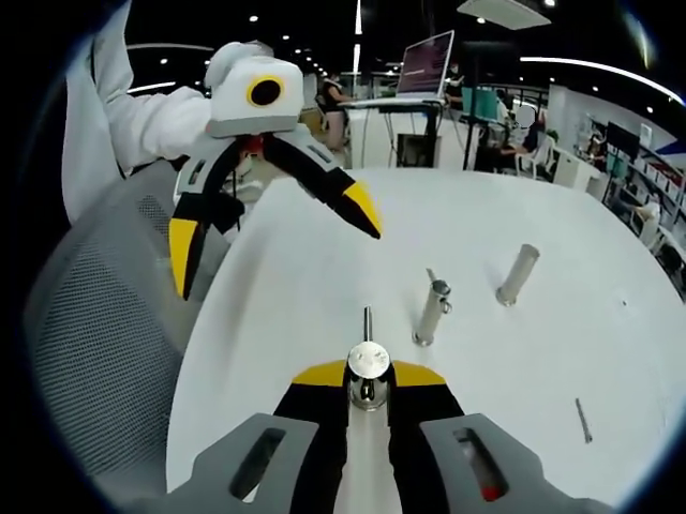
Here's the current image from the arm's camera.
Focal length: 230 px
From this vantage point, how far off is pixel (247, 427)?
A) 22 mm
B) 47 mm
B)
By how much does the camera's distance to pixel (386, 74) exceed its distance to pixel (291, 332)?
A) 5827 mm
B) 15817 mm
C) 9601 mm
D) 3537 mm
D)
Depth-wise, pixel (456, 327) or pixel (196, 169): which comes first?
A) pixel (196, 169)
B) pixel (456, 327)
A)
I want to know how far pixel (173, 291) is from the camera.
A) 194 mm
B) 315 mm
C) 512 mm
A)
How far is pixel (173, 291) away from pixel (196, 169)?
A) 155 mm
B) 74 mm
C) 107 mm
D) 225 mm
A)
